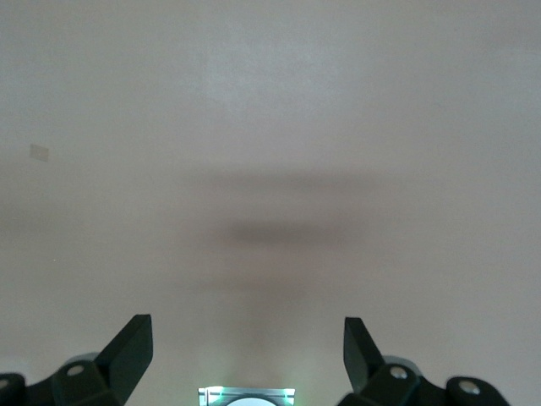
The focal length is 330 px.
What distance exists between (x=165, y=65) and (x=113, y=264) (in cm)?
35.7

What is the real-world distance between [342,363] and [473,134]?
0.481 m

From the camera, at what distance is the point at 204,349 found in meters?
0.637

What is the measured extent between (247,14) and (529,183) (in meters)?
0.538

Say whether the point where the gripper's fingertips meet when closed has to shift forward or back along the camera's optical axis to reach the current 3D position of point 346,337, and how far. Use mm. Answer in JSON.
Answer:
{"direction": "back", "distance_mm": 22}

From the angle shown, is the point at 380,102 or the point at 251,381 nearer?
the point at 380,102

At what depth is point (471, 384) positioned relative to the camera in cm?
9.5

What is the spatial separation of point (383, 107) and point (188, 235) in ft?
1.279

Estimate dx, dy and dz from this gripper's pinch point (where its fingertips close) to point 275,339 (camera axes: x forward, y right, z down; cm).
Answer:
(46.6, 1.7, 20.1)

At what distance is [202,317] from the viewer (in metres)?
0.618

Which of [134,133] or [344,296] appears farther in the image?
[344,296]

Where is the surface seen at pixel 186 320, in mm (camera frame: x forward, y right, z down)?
(619, -164, 220)

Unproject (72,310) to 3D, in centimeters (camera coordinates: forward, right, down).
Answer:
(61.6, -38.1, 20.2)

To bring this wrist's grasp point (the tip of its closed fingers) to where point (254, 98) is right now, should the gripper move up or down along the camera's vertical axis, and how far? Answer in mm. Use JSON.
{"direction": "up", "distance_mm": 227}

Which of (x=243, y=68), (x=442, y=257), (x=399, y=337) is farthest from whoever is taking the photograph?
(x=399, y=337)

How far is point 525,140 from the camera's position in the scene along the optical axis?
0.531m

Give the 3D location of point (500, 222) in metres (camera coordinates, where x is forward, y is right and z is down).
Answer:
(0.568, 0.400, 0.032)

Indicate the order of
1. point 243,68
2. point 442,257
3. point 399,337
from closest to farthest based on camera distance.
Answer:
point 243,68 < point 442,257 < point 399,337

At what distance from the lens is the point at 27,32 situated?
19.39 inches

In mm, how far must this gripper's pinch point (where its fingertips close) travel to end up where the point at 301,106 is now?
419

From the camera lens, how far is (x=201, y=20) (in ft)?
1.597

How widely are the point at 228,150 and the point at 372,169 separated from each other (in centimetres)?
24.0

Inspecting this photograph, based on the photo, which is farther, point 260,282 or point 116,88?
point 260,282

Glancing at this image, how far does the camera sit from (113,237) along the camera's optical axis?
1.893 ft

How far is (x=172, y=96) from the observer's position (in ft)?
1.692

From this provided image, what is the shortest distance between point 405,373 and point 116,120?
21.62 inches

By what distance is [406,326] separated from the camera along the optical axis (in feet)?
2.039
